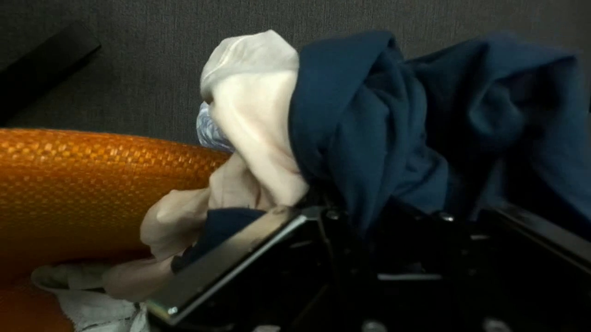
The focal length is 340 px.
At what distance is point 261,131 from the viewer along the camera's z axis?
145mm

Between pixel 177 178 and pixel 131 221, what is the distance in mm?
56

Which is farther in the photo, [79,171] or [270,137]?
[79,171]

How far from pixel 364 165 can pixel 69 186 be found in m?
0.160

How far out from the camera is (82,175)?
0.182 m

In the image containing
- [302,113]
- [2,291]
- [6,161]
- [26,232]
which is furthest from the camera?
[2,291]

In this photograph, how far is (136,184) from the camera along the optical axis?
195 mm

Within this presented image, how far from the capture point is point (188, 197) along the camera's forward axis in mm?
201

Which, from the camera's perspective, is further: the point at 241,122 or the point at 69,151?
the point at 69,151

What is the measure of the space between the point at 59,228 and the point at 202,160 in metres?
0.113

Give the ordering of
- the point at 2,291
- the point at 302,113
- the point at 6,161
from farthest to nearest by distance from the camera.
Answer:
the point at 2,291 > the point at 6,161 > the point at 302,113

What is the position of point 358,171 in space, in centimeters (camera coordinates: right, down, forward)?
(2.3, 0.2, 13.0)

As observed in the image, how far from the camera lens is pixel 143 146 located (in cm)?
19.2

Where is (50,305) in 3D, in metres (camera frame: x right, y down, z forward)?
(-0.338, 0.190, 0.465)

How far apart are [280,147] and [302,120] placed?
17 mm

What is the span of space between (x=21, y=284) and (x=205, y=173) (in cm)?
42.7

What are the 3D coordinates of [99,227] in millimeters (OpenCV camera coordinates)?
(-135, 41, 231)

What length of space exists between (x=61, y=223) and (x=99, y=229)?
2.5 cm

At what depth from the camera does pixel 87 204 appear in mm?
198

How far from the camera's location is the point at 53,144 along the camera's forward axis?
0.175 m

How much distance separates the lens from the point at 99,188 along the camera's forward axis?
19.0 cm

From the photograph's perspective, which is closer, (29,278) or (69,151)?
(69,151)

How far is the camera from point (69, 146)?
0.177m
